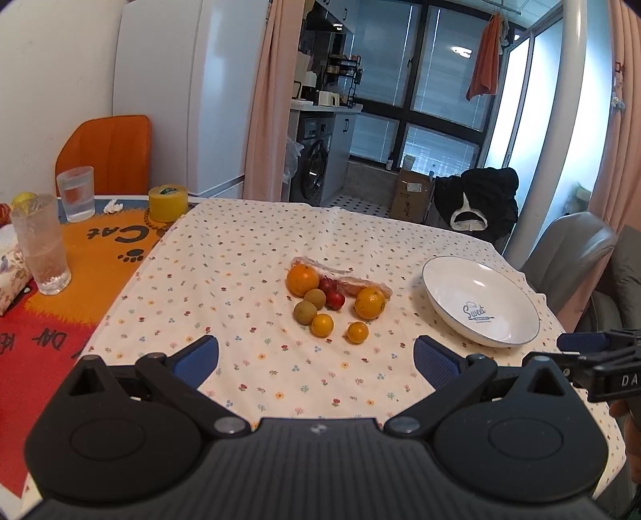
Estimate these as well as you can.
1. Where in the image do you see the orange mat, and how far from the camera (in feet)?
<100, 240>, 1.4 feet
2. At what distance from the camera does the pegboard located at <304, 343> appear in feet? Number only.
Pegboard not found
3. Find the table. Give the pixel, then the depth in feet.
<248, 240>, 1.6 feet
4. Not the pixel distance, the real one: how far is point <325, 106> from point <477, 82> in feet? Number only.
3.8
